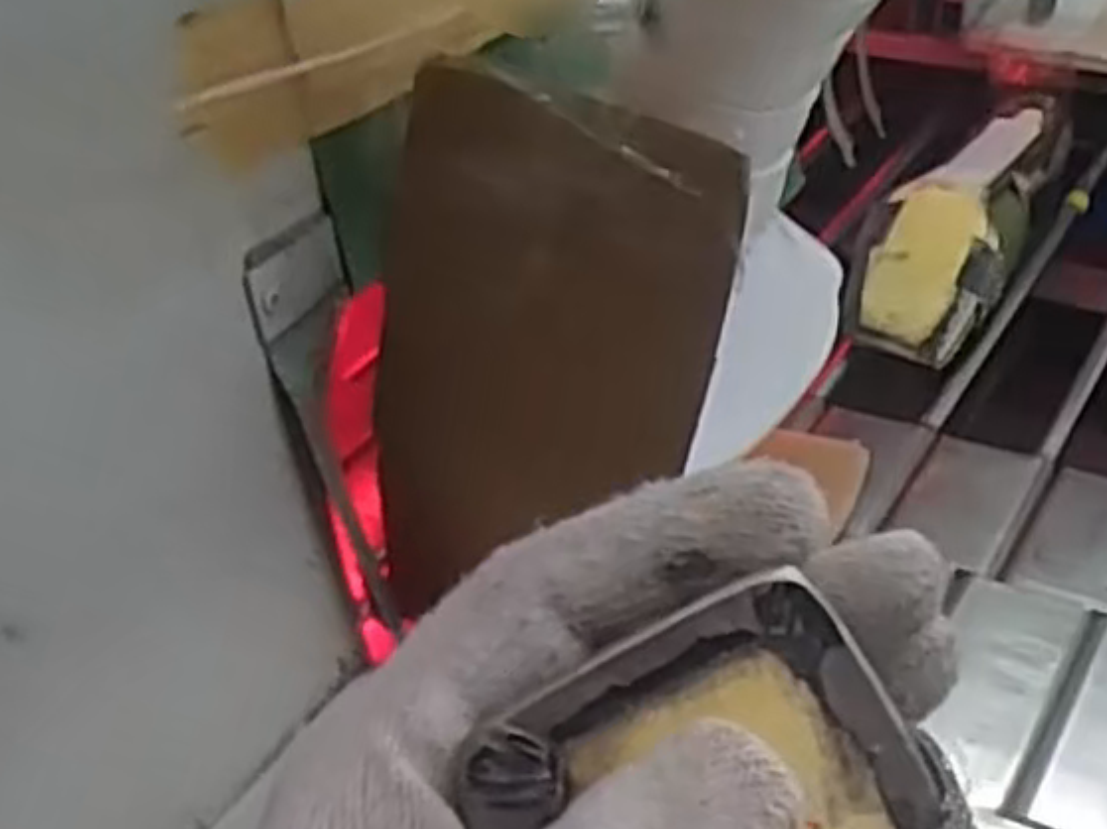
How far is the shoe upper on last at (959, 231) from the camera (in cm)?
83.2
